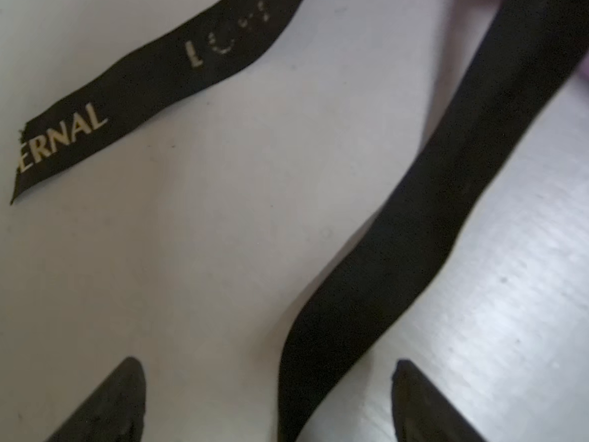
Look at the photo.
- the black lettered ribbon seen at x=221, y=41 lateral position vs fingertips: 1.5 centimetres to the left
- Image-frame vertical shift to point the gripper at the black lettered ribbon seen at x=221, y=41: up
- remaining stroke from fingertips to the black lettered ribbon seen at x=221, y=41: 6.3 centimetres
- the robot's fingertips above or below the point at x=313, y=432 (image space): above
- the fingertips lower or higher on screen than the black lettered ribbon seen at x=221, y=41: lower
